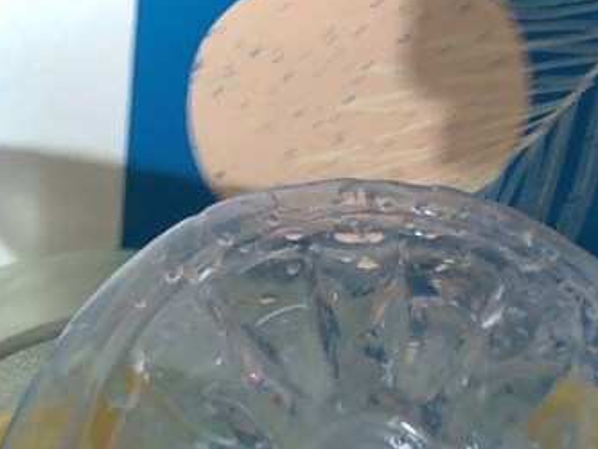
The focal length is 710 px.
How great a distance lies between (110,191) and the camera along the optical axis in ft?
1.198

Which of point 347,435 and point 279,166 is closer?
point 347,435

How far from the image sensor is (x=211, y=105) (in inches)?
13.36

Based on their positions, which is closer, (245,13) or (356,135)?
(245,13)

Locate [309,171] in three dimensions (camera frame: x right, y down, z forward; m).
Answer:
(0.006, -0.028, 0.368)

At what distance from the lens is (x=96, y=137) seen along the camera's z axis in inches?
13.58

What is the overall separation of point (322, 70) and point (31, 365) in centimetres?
18.1

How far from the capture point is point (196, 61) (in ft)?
1.065

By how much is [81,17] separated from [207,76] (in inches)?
2.41

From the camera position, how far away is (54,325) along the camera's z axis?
0.300m

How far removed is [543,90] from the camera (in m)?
0.349

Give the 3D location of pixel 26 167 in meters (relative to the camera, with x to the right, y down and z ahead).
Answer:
(-0.135, -0.028, 0.352)

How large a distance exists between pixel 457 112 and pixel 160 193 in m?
0.158

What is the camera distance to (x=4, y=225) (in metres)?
0.373

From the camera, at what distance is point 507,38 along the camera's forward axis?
0.330 m

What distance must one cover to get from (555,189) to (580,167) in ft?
0.060

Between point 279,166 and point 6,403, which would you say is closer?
point 6,403

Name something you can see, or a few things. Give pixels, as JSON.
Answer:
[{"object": "clear bottle", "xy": [354, 415]}]
